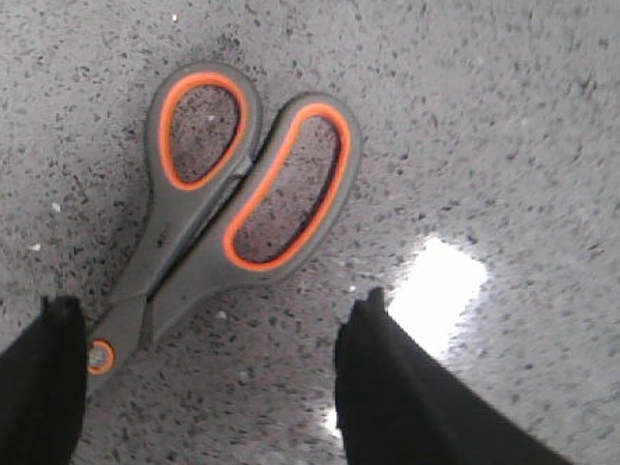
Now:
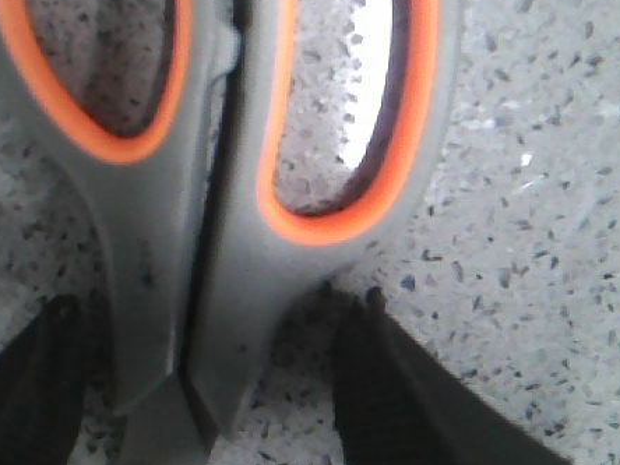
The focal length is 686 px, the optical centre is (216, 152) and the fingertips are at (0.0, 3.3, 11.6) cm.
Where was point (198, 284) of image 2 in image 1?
[180, 260]
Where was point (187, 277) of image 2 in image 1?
[177, 254]
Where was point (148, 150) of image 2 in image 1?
[191, 189]
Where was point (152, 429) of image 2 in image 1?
[120, 318]
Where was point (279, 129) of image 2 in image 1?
[249, 211]
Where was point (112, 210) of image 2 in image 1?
[162, 206]
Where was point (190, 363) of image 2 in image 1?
[155, 295]
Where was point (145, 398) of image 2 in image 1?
[127, 299]
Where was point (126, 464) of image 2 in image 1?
[99, 330]
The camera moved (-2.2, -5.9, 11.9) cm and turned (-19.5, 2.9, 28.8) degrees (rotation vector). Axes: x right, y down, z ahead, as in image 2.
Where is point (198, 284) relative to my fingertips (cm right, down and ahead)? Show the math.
Same point in image 1: (180, 260)
Lens distortion: small
Corrected for the turn = (180, 260) rotated by (19.5, -2.9, -28.8) degrees = (145, 47)
Parallax in y = 47 - 284 = -237 px
Pixels from centre = 47 - 152 = -105 px
Depth = (focal length * move down - pixels from centre * move ahead) / parallax = (686 * (-5.9) - (-105) * 11.9) / (-237) = (-4047.4 - (-1249.5)) / (-237) = -2797.9 / (-237) = 11.8 cm
Right of the camera = (x - centre x) * depth / focal length = (198 - 216) * 11.8 / 686 = -0.3 cm
Down from the camera = (y - centre y) * depth / focal length = (284 - 152) * 11.8 / 686 = 2.3 cm
From the fingertips = (right, down, depth) - fingertips = (-0.3, 2.3, 11.8) - (0.0, 3.3, 11.6) = (-0.3, -1.0, 0.2) cm
Between the fingers? maybe
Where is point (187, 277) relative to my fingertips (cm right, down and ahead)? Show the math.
Same point in image 1: (177, 254)
Lens distortion: small
Corrected for the turn = (177, 254) rotated by (19.5, -2.9, -28.8) degrees = (139, 43)
Parallax in y = 43 - 277 = -234 px
Pixels from centre = 43 - 152 = -109 px
Depth = (focal length * move down - pixels from centre * move ahead) / parallax = (686 * (-5.9) - (-109) * 11.9) / (-234) = (-4047.4 - (-1297.1)) / (-234) = -2750.3 / (-234) = 11.8 cm
Right of the camera = (x - centre x) * depth / focal length = (187 - 216) * 11.8 / 686 = -0.5 cm
Down from the camera = (y - centre y) * depth / focal length = (277 - 152) * 11.8 / 686 = 2.2 cm
From the fingertips = (right, down, depth) - fingertips = (-0.5, 2.2, 11.8) - (0.0, 3.3, 11.6) = (-0.5, -1.1, 0.2) cm
Between the fingers? maybe
